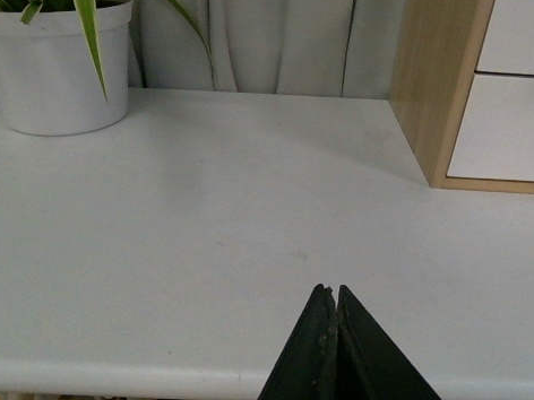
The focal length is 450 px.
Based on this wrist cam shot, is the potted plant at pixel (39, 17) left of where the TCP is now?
yes
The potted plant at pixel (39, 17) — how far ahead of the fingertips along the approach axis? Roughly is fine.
The potted plant at pixel (39, 17): 0.37 m.
